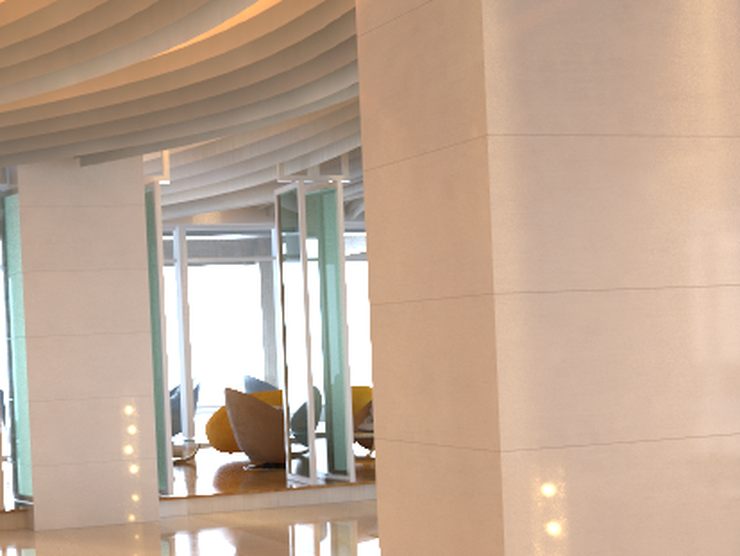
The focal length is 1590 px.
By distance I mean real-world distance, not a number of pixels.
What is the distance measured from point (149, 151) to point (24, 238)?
1617 millimetres

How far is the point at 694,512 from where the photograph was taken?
662cm

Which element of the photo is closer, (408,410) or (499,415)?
(499,415)

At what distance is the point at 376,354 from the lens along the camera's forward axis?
737 centimetres

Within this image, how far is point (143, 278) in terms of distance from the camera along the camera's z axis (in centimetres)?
1558

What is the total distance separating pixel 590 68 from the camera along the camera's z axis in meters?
6.52

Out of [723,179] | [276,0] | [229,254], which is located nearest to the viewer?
[723,179]

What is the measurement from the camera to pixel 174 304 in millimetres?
23643

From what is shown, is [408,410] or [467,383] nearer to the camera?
[467,383]

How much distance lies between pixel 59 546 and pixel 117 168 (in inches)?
152

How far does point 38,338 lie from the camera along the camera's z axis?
1513 centimetres

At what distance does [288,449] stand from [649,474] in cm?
1108

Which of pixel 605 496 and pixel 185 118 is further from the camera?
pixel 185 118

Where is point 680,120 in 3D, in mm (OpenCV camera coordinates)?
(1278, -645, 6680)

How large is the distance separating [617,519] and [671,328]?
2.70 feet

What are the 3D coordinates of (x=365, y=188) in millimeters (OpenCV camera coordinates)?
(-24, -414, 7441)

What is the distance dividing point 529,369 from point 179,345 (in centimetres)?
1765

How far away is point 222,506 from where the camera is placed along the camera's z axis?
52.8 ft

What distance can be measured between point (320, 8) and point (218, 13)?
1.66 meters

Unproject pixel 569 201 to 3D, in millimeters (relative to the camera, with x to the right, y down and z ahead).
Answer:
(799, -305, 6456)

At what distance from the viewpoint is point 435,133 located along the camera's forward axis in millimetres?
6748

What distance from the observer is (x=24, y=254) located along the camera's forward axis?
49.6 feet

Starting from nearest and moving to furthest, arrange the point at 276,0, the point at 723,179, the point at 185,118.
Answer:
the point at 723,179
the point at 276,0
the point at 185,118
